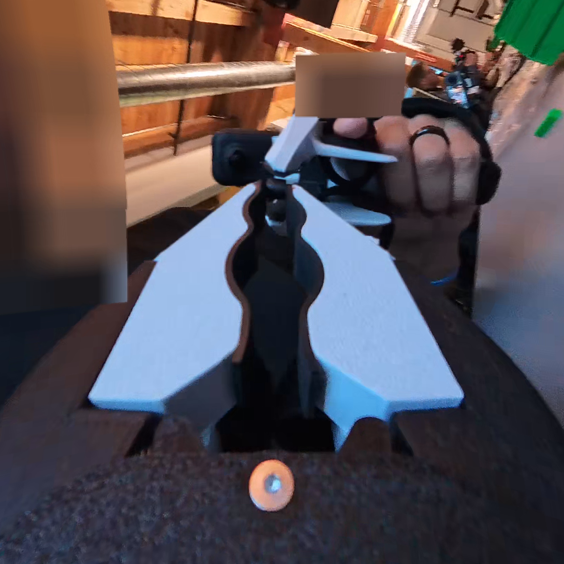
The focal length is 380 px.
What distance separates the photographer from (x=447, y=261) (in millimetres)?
301

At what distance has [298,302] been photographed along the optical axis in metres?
0.341

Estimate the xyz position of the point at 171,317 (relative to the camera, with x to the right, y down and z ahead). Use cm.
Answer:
(-2.3, 0.7, 8.1)

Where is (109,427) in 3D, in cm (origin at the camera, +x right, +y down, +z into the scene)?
(-2.8, 2.2, 6.4)

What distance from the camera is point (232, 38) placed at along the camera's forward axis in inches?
150.36

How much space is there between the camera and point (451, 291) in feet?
1.326

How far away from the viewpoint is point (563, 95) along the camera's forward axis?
0.403m

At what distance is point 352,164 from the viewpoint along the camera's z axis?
0.740 ft

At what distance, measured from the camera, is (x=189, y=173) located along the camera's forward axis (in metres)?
3.404

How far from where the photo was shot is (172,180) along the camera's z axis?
3231 mm

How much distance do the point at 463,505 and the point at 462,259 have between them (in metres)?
0.438

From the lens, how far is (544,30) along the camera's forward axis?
38.4 centimetres

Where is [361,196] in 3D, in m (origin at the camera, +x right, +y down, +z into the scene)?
(0.052, -0.058, 0.241)

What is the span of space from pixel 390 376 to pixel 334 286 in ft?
0.080

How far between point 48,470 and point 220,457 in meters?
0.026
